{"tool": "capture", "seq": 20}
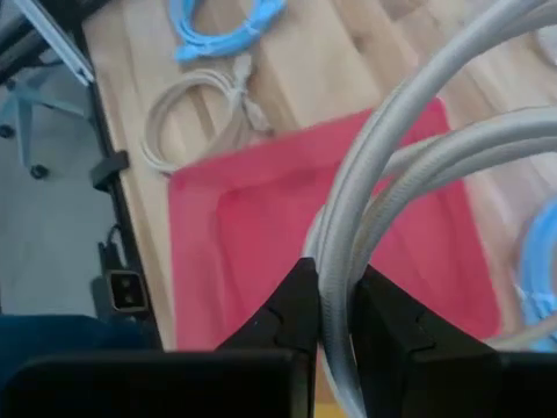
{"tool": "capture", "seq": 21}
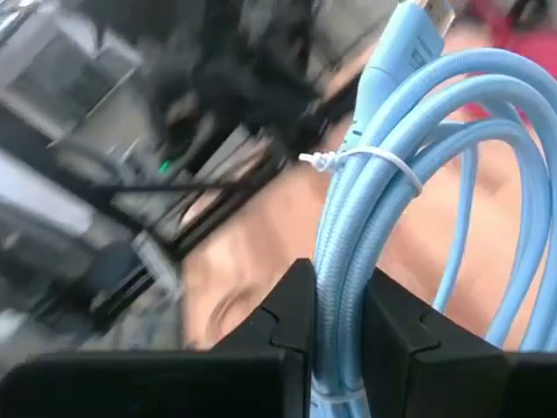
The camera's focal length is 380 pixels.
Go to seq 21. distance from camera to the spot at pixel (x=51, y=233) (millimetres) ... 1930
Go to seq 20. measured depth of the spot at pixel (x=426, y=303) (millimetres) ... 309
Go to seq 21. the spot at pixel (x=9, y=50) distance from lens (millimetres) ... 4151
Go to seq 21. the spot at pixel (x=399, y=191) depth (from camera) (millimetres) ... 90
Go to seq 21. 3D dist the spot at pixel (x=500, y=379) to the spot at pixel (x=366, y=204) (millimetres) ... 55
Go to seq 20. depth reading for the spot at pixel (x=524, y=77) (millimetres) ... 312
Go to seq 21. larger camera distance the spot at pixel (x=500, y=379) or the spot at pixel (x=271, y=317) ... spot at pixel (x=271, y=317)
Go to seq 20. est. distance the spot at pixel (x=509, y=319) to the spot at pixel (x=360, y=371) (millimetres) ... 262
